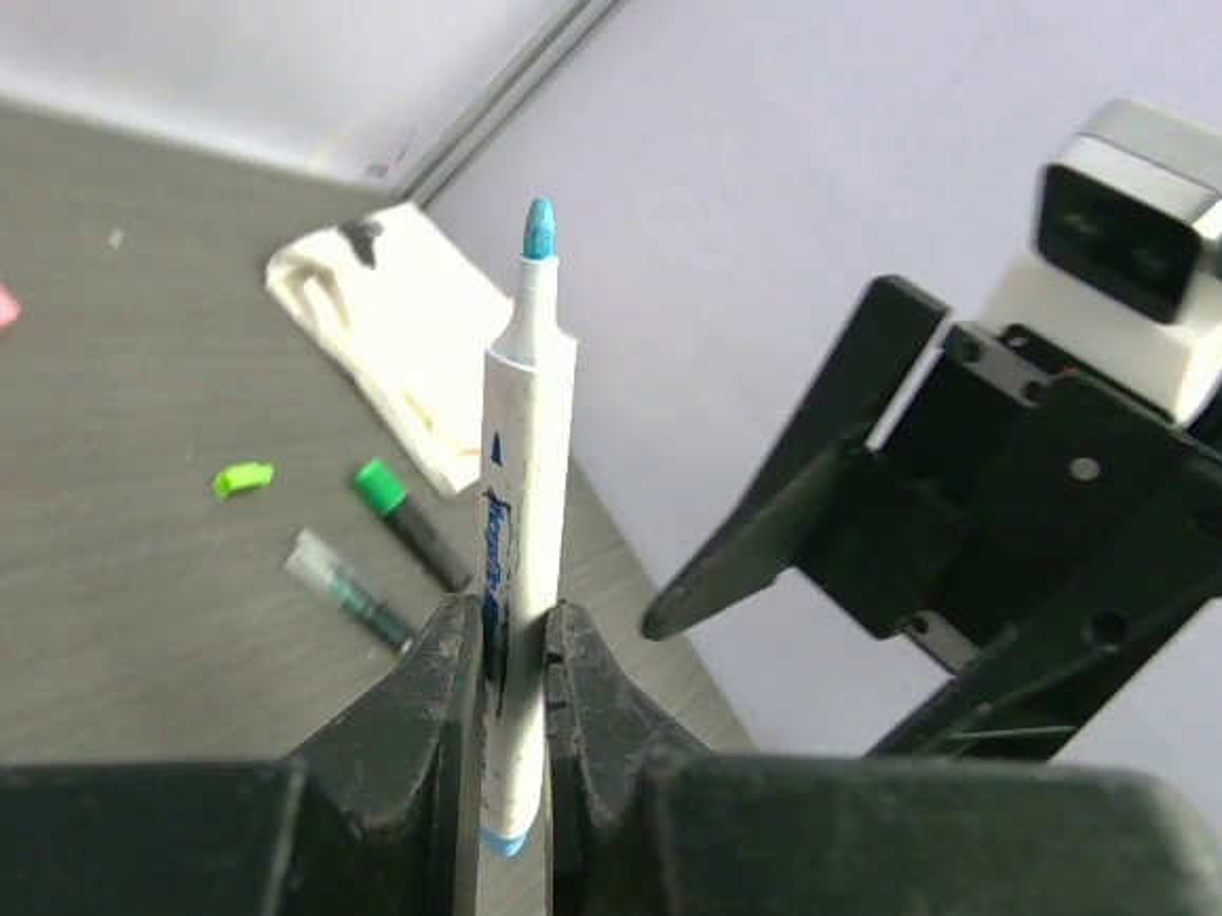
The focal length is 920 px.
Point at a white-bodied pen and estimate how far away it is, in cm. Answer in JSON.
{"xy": [526, 410], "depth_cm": 12.1}
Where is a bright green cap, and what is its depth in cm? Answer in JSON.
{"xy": [376, 484], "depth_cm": 59.7}
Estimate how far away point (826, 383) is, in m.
0.26
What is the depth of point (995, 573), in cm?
25.8
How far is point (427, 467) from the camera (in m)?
0.67
